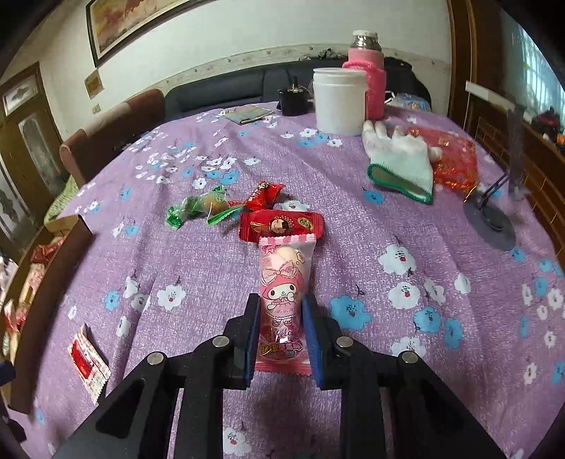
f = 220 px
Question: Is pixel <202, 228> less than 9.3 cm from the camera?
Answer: no

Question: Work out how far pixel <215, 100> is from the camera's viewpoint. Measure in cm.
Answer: 118.2

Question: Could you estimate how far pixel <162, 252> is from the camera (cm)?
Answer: 18.1

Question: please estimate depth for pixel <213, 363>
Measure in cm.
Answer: 6.4

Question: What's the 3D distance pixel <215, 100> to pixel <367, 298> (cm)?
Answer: 152.9

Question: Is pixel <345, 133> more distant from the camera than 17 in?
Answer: no

